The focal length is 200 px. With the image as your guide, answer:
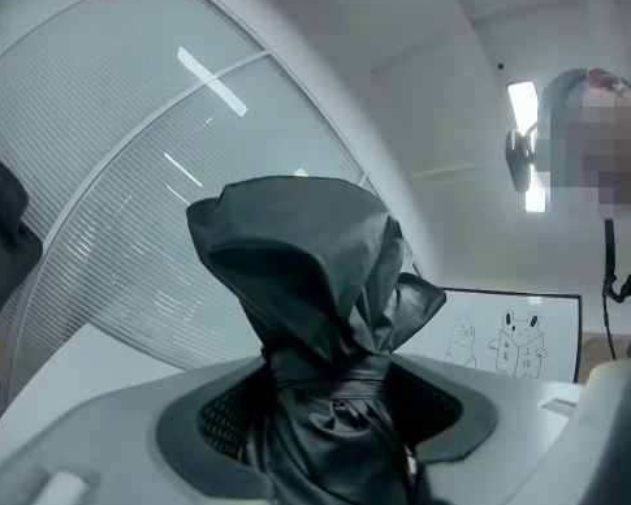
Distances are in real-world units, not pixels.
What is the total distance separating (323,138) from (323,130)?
64 mm

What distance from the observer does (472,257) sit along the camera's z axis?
104.80 inches

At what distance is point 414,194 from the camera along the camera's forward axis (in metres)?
2.230

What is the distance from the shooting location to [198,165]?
2.573 feet

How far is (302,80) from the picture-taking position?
1.119m

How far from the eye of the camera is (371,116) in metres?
1.650

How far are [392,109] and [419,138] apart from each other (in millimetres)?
442

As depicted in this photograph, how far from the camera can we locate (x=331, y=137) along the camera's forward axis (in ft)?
4.245

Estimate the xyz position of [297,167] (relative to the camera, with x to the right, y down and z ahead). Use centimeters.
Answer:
(-11.1, -50.7, 111.9)

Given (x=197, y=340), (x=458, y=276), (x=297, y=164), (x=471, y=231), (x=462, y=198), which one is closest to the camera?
(x=197, y=340)

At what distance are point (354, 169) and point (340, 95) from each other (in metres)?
0.666

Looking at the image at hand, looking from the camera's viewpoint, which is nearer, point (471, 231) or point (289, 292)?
point (289, 292)

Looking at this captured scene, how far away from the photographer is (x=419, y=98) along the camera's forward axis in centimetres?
154.9

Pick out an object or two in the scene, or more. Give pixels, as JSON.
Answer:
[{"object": "umbrella", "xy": [319, 362]}]

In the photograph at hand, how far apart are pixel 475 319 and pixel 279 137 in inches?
58.33

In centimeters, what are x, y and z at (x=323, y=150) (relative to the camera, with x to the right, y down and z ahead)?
(4.7, -69.2, 124.8)

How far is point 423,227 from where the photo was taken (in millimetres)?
2391

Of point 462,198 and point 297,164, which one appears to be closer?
point 297,164
